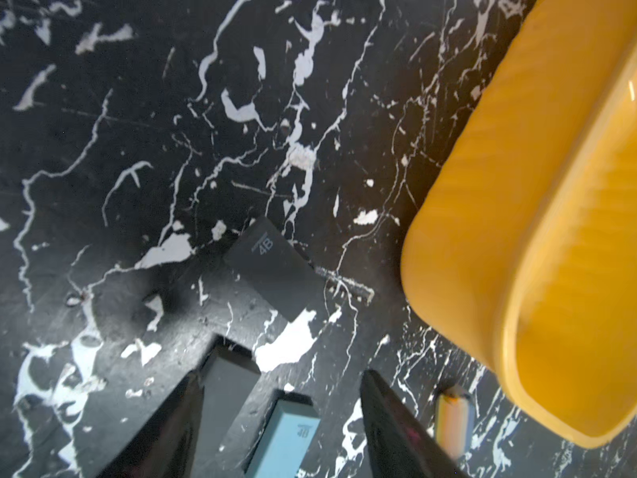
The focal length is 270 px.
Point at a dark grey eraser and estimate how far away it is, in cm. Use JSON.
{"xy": [227, 384], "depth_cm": 12.2}
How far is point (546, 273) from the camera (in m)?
0.192
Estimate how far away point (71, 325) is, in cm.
10.4
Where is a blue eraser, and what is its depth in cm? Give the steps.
Location: (286, 434)
Edges: (262, 434), (305, 453)
Size in pixels = sqrt((305 - 262)**2 + (453 - 434)**2) = 47 px
Physical size ~ 2.6 cm
Depth = focal length * physical size / size in pixels = 270 * 2.6 / 47 = 14.9 cm
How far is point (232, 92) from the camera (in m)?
0.109
